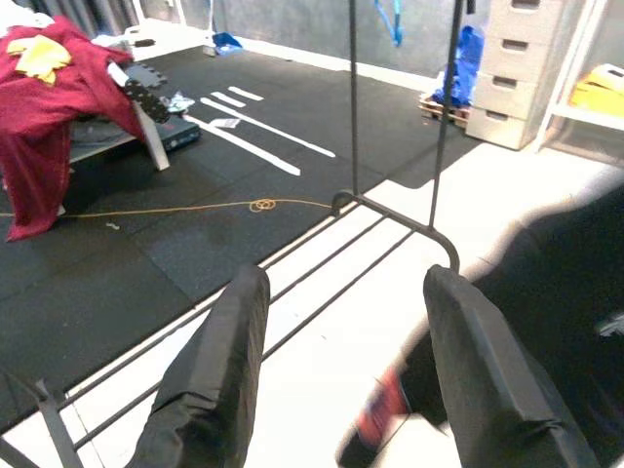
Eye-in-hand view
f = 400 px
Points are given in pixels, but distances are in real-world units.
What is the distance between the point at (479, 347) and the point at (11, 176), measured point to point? roughly 1.58 m
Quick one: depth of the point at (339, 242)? It's roughly 1.27 m from the lens.
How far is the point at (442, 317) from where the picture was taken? Estimated at 0.09 m.
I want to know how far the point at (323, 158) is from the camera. It's roughly 1.67 m from the lens.
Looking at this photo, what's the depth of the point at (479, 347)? I'd say 0.07 m.
